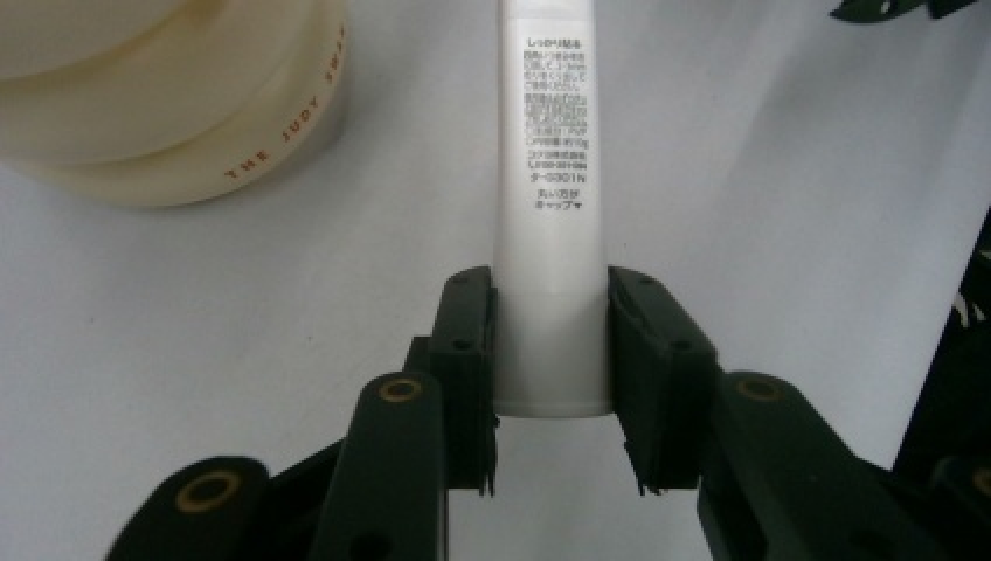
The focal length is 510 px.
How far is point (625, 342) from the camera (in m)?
0.082
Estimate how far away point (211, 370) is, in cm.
14.5
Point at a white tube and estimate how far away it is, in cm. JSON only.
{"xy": [552, 356], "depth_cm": 8.4}
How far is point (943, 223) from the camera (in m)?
0.176
